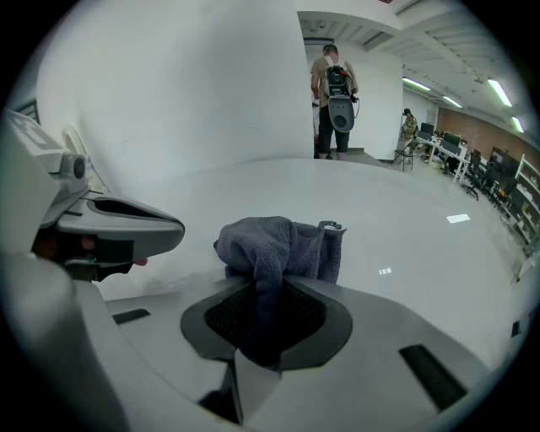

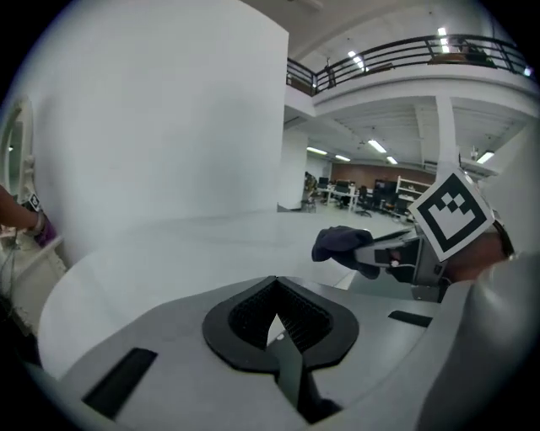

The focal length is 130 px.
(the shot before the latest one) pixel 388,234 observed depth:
131 mm
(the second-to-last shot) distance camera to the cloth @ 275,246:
94 mm
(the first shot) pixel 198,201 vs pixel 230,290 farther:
Pixel 198,201
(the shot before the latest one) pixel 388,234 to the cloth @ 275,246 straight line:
156 mm
